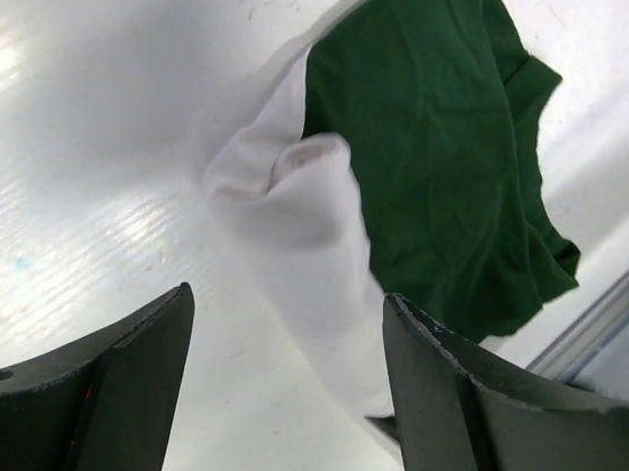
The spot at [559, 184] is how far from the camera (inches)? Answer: 13.7
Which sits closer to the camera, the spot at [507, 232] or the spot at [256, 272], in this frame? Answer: spot at [256, 272]
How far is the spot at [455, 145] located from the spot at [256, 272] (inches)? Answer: 5.6
